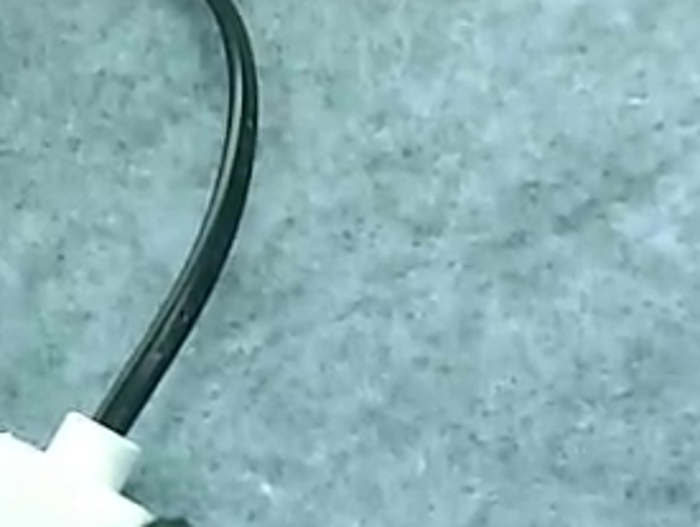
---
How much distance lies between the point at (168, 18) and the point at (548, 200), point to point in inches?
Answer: Best guess: 3.1 inches.
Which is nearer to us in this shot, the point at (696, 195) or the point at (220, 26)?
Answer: It looks like the point at (696, 195) is nearer.
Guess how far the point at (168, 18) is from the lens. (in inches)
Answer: Looks like 8.0 inches.
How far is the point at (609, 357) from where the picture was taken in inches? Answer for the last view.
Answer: About 6.1 inches.
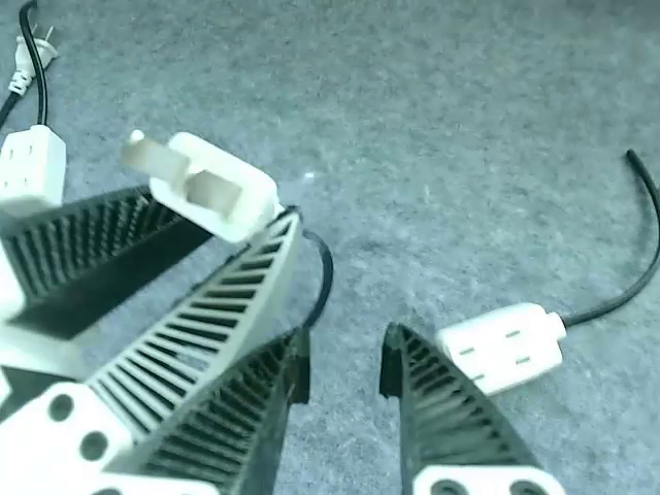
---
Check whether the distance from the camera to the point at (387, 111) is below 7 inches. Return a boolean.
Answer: False
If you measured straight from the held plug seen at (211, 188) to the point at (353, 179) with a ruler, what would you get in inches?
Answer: Close to 6.6 inches.
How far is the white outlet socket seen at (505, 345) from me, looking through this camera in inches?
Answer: Depth: 8.0 inches.
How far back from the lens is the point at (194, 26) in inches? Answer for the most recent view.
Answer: It's about 12.2 inches away.
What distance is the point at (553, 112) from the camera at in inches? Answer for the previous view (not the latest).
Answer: About 6.9 inches from the camera.
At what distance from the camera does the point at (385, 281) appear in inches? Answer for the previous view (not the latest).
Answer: Depth: 6.7 inches.
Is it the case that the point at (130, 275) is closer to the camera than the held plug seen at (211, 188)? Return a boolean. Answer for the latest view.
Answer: False
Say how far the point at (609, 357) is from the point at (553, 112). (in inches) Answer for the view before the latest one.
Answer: Straight line: 1.6 inches.
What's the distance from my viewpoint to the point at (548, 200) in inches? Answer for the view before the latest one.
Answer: I'd say 6.6 inches.
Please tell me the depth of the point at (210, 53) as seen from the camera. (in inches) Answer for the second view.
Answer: Somewhere near 11.8 inches.
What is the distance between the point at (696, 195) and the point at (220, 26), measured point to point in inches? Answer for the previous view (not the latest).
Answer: ~3.2 inches
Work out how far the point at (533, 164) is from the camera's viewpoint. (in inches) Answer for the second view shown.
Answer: Somewhere near 10.0 inches.
